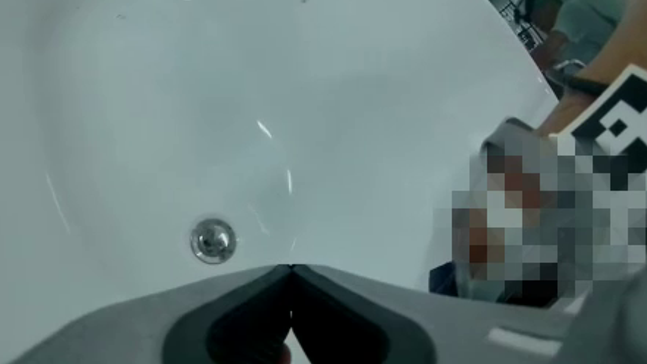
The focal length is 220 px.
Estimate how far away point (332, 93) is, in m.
0.362
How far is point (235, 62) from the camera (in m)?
0.408
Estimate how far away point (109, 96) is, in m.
0.320
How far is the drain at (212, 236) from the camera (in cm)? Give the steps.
Physical size ≈ 7.1 cm
Edge pixels: (212, 217), (212, 263)
Size in the image = 263 - 217 = 46 px
Distance = focal length · physical size / size in the image = 220 · 7.1 / 46 = 34.0 cm
